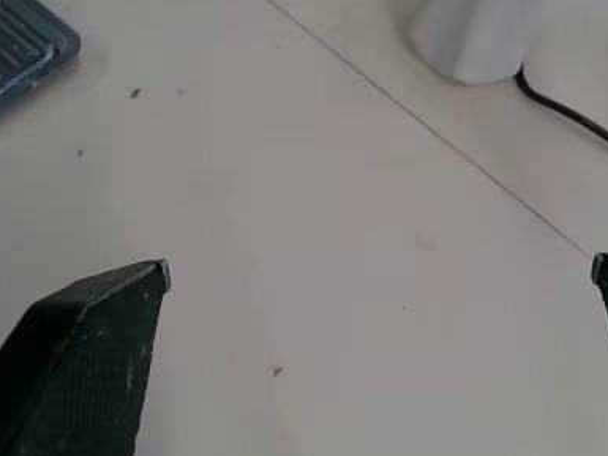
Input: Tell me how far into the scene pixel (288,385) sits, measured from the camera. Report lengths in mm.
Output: 285 millimeters
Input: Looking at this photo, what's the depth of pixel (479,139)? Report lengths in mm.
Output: 367 millimeters
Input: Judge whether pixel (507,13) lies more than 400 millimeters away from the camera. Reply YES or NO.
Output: NO
